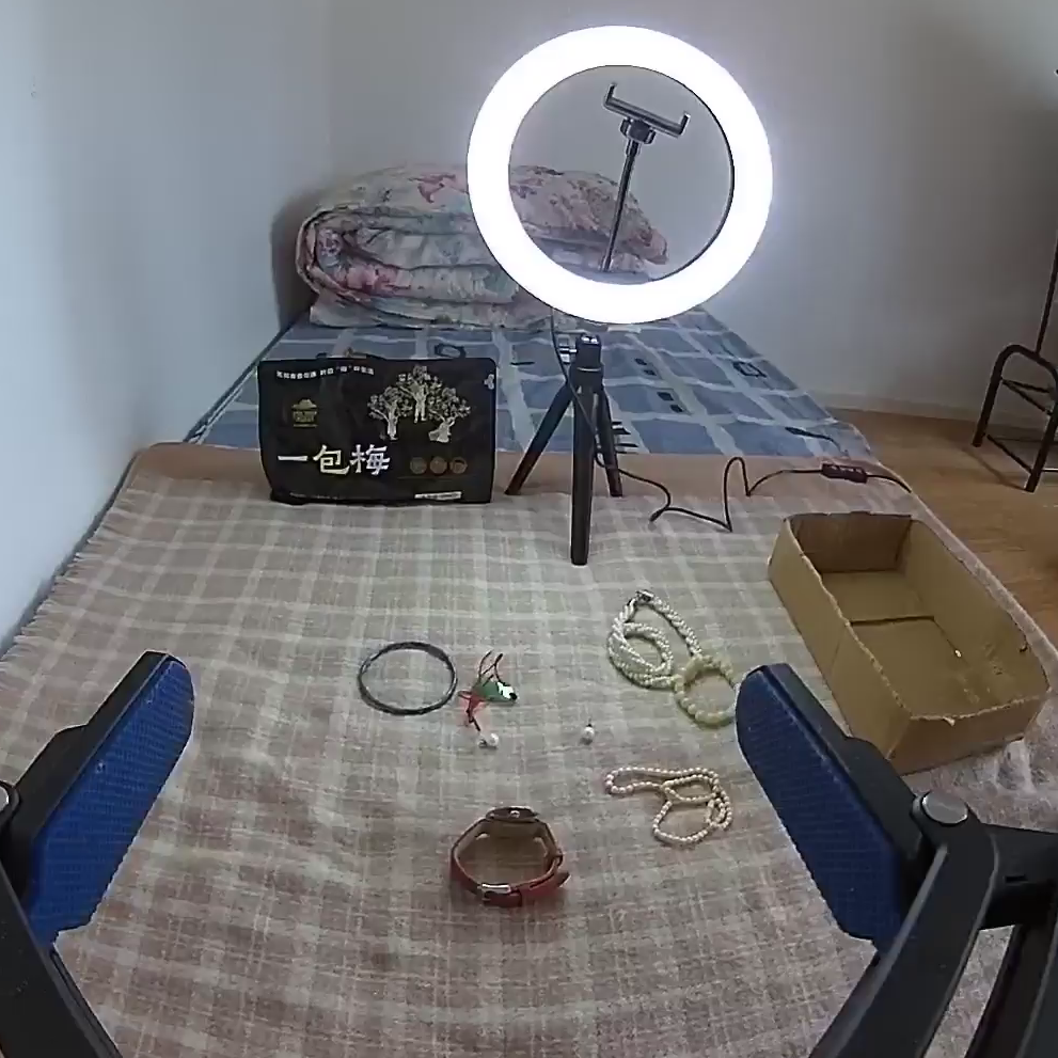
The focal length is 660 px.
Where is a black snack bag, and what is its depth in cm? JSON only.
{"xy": [376, 431], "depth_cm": 64.1}
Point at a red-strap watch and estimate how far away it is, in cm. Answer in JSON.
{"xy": [511, 826], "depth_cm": 33.2}
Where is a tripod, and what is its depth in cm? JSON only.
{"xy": [583, 388], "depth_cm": 59.2}
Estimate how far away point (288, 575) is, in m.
0.552
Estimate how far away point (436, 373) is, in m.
0.627
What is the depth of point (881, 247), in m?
1.635
